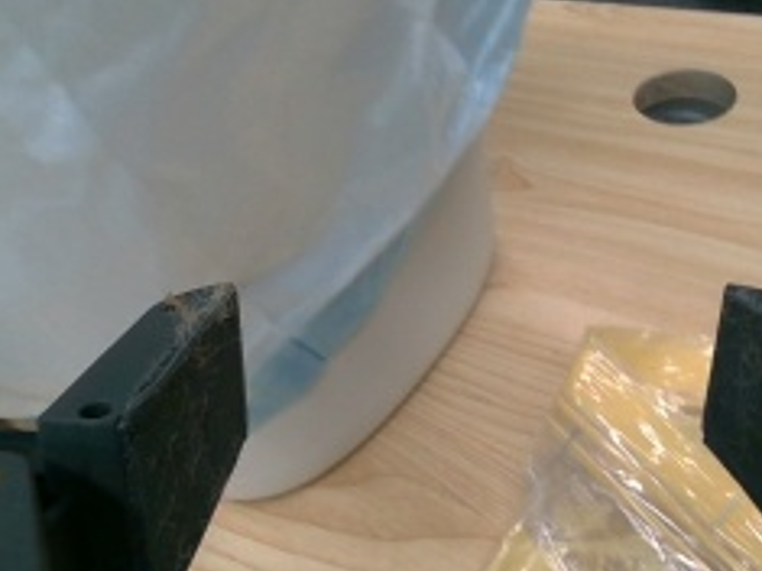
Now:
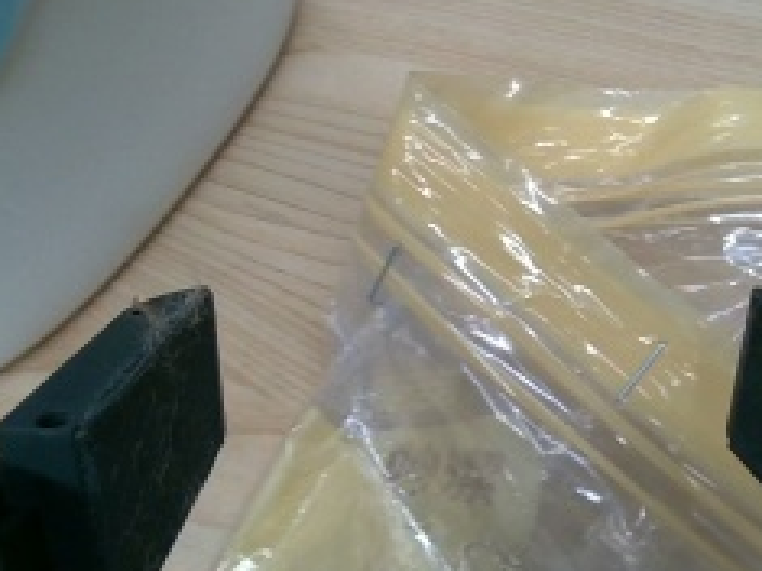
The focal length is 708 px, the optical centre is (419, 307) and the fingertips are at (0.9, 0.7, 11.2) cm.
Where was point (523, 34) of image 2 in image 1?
[646, 285]
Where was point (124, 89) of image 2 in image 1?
[409, 319]
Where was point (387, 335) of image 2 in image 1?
[565, 480]
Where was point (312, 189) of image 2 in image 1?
[506, 382]
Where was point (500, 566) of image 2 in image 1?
out of view
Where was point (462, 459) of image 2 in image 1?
[613, 561]
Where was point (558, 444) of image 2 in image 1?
[675, 553]
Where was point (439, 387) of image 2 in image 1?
[600, 516]
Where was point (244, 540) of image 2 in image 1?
out of view
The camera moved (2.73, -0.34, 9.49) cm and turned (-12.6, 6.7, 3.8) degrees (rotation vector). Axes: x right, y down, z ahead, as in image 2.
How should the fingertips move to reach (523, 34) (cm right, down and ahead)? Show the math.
Match in image 1: (646, 285)
Lens distortion: small
Corrected for the turn = (646, 285) rotated by (12.6, -6.7, -3.8) degrees = (556, 116)
Disparity in y = 116 - 34 = 82 px
Pixels from centre = 116 - 307 = -191 px
Depth = (focal length · move down - pixels from centre · move ahead) / disparity = (708 · (-0.34) - (-191) · 9.49) / 82 = (-240.72 - (-1812.59)) / 82 = 1571.87 / 82 = 19.2 cm
Right of the camera = (x - centre x) · depth / focal length = (523 - 419) · 19.2 / 708 = 2.8 cm
Down from the camera = (y - centre y) · depth / focal length = (34 - 307) · 19.2 / 708 = -7.4 cm
Offset = (right, down, depth) - fingertips = (2.8, -7.4, 19.2) - (0.9, 0.7, 11.2) = (1.9, -8.1, 8.0) cm
Would closing now pinch that exact spot? no
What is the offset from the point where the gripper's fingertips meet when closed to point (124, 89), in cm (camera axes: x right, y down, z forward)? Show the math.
Match in image 1: (409, 319)
Lens distortion: small
Corrected for the turn = (409, 319) rotated by (12.6, -6.7, -3.8) degrees = (320, 164)
Disparity in x = 320 - 124 = 196 px
Pixels from centre = 320 - 419 = -99 px
Depth = (focal length · move right - pixels from centre · move ahead) / disparity = (708 · 2.73 - (-99) · 9.49) / 196 = (1932.84 - (-939.51)) / 196 = 2872.35 / 196 = 14.7 cm
Right of the camera = (x - centre x) · depth / focal length = (124 - 419) · 14.7 / 708 = -6.1 cm
Down from the camera = (y - centre y) · depth / focal length = (89 - 307) · 14.7 / 708 = -4.5 cm
Offset = (right, down, depth) - fingertips = (-6.1, -4.5, 14.7) - (0.9, 0.7, 11.2) = (-7.0, -5.2, 3.5) cm
Would closing now pinch that exact spot? no
